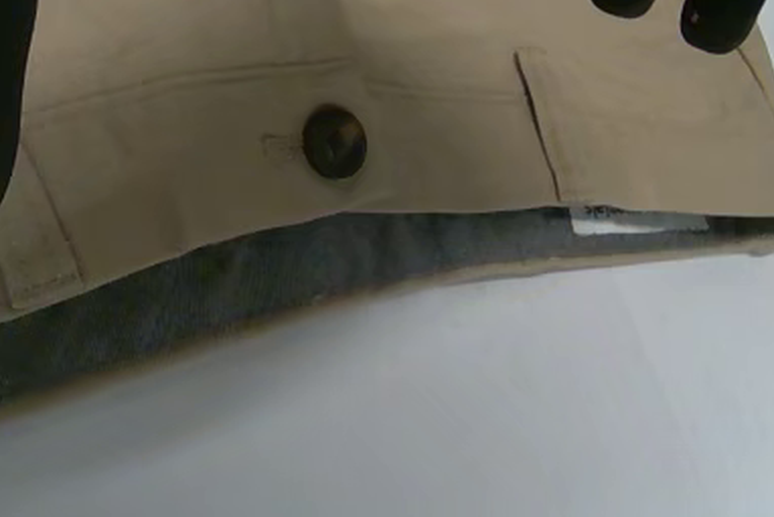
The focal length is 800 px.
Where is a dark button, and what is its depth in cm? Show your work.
Location: (331, 132)
Edges: (334, 106), (334, 179)
Size in pixels = 179 - 106 = 73 px
Physical size ≈ 1.9 cm
Distance = focal length × physical size / size in pixels = 800 × 1.9 / 73 = 20.8 cm
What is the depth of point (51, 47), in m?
0.169
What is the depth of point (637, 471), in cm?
23.7
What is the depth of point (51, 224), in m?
0.154
